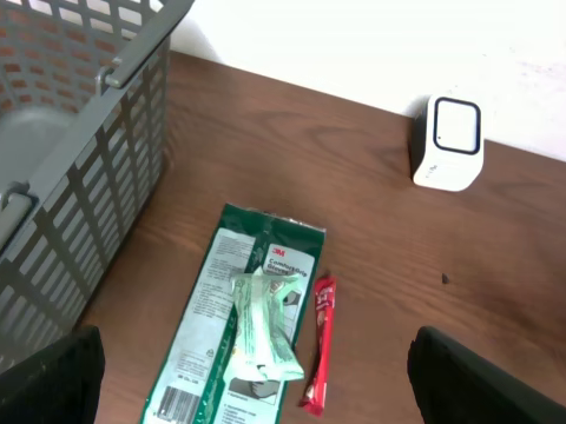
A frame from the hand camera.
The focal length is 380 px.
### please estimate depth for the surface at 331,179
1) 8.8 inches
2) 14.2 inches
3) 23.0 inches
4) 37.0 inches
3

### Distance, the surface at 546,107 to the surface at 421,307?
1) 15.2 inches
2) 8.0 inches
1

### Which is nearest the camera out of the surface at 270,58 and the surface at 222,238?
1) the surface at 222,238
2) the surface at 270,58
1

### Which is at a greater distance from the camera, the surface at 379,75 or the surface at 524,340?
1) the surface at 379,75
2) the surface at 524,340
1

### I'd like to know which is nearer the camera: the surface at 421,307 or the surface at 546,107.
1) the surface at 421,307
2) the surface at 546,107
1

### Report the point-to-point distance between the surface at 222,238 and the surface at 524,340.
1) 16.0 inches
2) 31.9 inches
1

